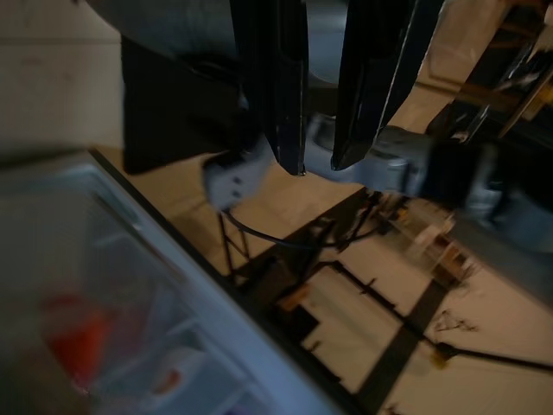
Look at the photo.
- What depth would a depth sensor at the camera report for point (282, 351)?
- About 59.0 centimeters
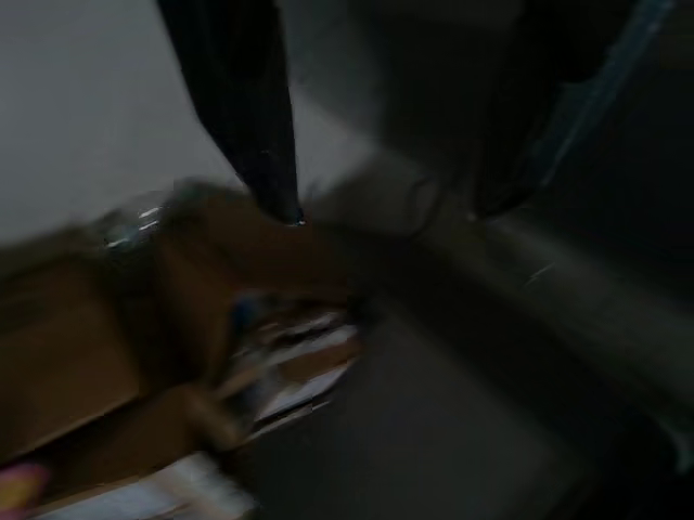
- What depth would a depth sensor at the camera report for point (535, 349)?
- About 89.2 centimeters
